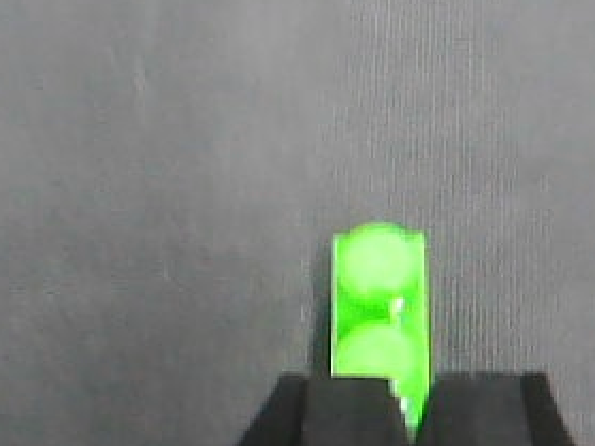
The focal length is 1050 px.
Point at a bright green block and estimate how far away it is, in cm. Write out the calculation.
Location: (378, 257)
Opposite edges: (331, 327), (427, 327)
Apparent span = 427 - 331 = 96 px
Real span: about 3.1 cm
Distance = focal length * real span / apparent span = 1050 * 3.1 / 96 = 33.9 cm
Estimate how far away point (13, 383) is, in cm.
35.9
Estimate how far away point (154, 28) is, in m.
0.42
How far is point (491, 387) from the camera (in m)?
0.11
